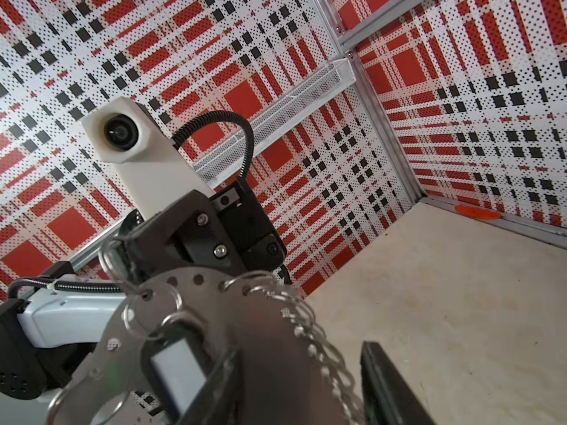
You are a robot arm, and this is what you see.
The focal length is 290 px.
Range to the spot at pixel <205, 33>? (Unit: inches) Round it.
26 inches
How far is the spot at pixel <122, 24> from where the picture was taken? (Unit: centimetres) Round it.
62 centimetres
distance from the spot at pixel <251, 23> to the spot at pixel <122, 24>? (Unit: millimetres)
274 millimetres
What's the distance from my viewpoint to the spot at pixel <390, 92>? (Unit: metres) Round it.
0.69 metres
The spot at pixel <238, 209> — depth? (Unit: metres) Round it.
0.20 metres
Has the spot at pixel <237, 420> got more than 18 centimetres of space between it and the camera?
no
